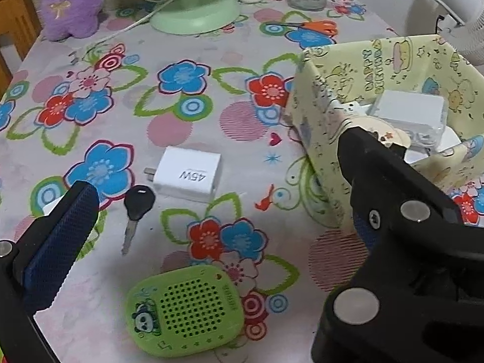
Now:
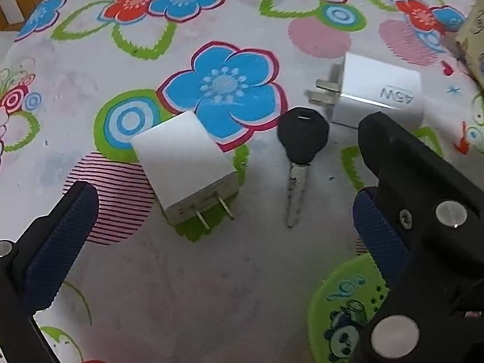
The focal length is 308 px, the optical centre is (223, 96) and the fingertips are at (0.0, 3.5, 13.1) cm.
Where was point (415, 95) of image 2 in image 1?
[208, 174]
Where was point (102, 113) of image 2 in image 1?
[34, 191]
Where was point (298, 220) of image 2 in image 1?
[127, 252]
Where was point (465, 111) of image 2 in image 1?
[278, 175]
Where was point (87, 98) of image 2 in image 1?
[26, 181]
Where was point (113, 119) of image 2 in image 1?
[39, 195]
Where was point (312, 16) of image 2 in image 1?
[170, 111]
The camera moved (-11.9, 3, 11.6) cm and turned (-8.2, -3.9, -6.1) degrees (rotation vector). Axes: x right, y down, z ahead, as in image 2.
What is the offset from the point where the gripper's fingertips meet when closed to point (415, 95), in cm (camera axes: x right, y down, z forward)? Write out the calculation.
In image 1: (208, 174)
Lens distortion: too large to triangulate
Depth by eye: about 16.4 cm
Right of the camera: about 11.9 cm
Down from the camera: about 0.0 cm
From the fingertips = (right, down, depth) - fingertips = (11.9, 0.0, 16.4) - (0.0, 3.5, 13.1) = (11.9, -3.5, 3.3) cm
Is that point where the fingertips would close? no
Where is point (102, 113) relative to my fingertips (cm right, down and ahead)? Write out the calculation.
In image 1: (34, 191)
Lens distortion: too large to triangulate
Depth by eye: about 19.6 cm
Right of the camera: about -8.2 cm
Down from the camera: about 1.2 cm
From the fingertips = (right, down, depth) - fingertips = (-8.2, 1.2, 19.6) - (0.0, 3.5, 13.1) = (-8.2, -2.3, 6.5) cm
Is that point where the fingertips would close? no
